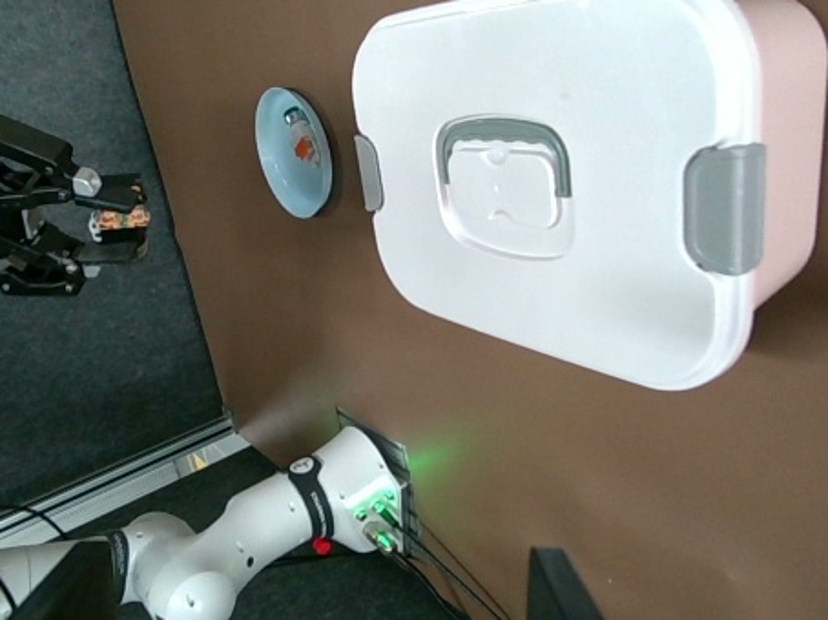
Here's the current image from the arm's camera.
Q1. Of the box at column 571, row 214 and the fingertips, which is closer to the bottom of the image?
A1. the fingertips

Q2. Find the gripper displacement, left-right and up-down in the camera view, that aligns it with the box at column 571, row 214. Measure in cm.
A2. right by 13.5 cm, up by 8.4 cm

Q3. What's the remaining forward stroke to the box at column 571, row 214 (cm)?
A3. 28.1 cm

